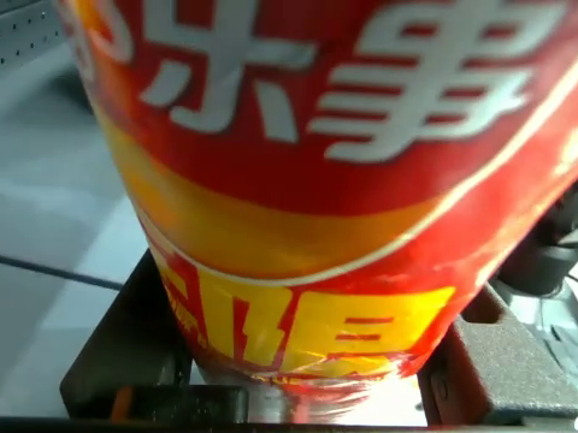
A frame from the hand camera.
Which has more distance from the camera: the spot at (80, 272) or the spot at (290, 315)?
The spot at (80, 272) is the more distant one.

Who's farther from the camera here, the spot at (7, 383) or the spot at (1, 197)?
The spot at (1, 197) is more distant.

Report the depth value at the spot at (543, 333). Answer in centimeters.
42.9 cm or so.

